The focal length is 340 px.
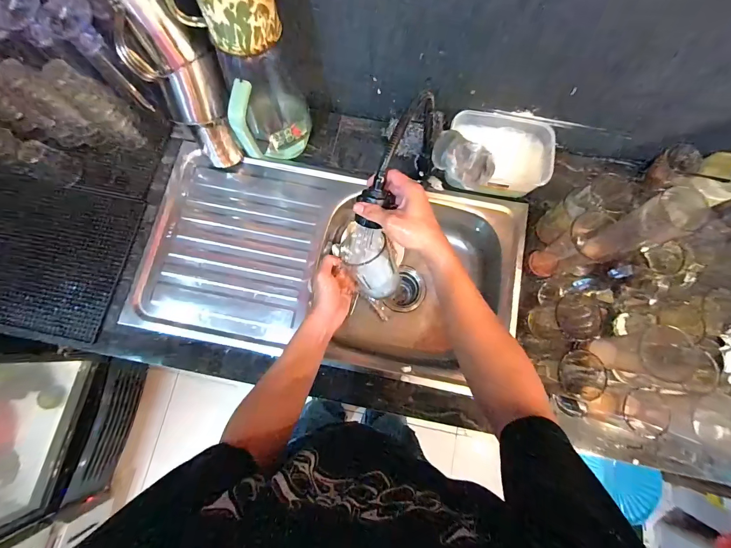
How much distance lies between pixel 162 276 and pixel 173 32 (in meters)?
0.417

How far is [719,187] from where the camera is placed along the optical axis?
2.198ft

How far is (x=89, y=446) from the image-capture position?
46.43 inches

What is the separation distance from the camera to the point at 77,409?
3.693ft

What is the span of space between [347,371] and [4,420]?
3.883 ft

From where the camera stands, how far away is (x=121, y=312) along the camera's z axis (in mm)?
654

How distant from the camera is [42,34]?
0.575m

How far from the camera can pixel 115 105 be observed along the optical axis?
62.0 centimetres

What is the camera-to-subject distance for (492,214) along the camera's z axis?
701mm

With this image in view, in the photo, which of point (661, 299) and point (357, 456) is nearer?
point (357, 456)

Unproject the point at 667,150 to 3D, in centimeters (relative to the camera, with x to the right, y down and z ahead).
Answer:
(59.2, -24.1, 66.7)

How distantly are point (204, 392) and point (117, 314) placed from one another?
38.65 inches

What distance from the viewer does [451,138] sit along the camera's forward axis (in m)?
0.624

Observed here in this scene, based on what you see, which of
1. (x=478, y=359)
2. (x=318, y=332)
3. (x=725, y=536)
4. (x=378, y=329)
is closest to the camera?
(x=478, y=359)

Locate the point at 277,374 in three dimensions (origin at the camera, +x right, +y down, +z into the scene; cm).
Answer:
(-12.2, 13.9, 47.2)

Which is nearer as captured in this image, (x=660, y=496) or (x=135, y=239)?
(x=135, y=239)

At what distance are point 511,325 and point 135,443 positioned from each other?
1.514 metres

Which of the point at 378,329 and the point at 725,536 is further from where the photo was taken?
the point at 725,536

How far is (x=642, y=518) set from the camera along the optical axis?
44.35 inches

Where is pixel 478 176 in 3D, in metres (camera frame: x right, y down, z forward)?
(0.207, -0.177, 0.622)

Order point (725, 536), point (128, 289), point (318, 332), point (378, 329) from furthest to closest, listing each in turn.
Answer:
point (725, 536)
point (378, 329)
point (128, 289)
point (318, 332)

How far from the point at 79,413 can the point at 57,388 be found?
0.118 m

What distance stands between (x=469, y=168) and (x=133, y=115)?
2.131ft
